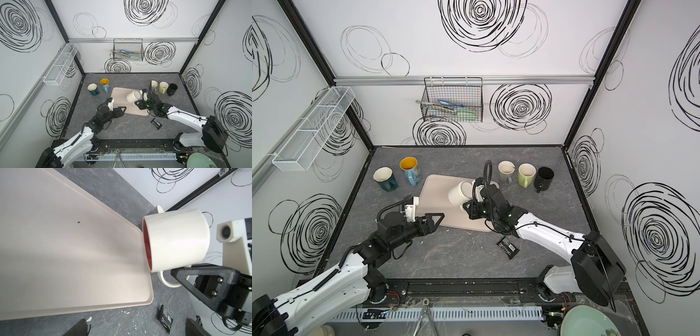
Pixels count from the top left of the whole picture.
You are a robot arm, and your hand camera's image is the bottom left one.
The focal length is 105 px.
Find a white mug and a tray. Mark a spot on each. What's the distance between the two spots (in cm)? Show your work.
White mug: pixel (176, 241), depth ≈ 13.6 cm
Tray: pixel (53, 249), depth ≈ 18.5 cm
Gap across the image ≈ 19.9 cm
Depth gap = 18.5 - 13.6 = 4.9 cm
Total distance = √(gap across the image² + depth gap²) = √(19.9² + 4.9²) = 20.5 cm
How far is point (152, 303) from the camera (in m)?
0.356
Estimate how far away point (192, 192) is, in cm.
71.2
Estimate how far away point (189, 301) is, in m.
0.626
